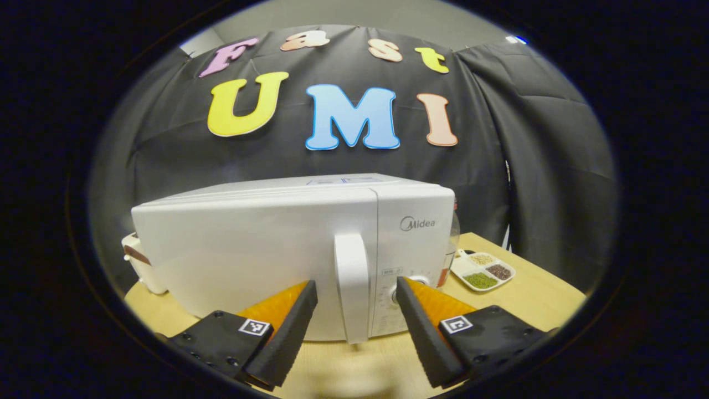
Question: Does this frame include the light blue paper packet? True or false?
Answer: False

Question: From the camera's point of view, is the spot at pixel 303,151 more than 40 centimeters away? True or false?
Answer: True

Question: How far is the white microwave near 249,249 from me, looking through this camera?
Answer: 13.0 centimeters

Question: I'm trying to tell which is farther from the camera, the spot at pixel 471,141 or the spot at pixel 322,100.
Answer: The spot at pixel 471,141

Question: What is the distance between the camera and the dish?
Answer: 32.3 centimeters

